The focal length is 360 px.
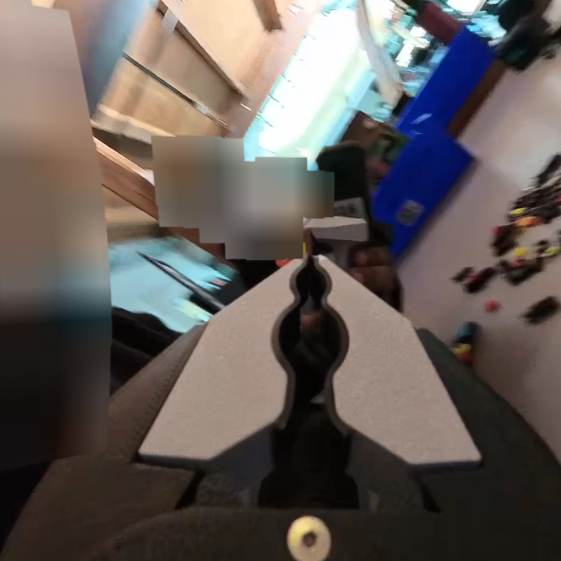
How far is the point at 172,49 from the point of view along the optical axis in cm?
414.1

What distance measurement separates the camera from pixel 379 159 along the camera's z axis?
70.6 centimetres

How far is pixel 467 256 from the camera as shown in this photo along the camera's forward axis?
369mm

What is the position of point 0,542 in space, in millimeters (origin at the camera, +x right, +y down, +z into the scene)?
(-150, 143, 210)

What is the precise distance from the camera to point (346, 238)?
0.740ft

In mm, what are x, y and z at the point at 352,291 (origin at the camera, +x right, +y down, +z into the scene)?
(23, 3, 107)

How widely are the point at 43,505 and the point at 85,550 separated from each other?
0.012 metres

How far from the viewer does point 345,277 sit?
0.115 meters

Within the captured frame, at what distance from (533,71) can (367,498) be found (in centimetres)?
67.2

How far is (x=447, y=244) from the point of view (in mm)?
451

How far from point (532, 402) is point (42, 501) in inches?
8.47

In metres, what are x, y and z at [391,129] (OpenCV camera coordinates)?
(0.220, -0.288, 0.688)

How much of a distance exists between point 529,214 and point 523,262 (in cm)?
6.5

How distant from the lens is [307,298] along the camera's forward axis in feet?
0.426

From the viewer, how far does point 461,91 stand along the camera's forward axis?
0.806 metres

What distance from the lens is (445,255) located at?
0.430m
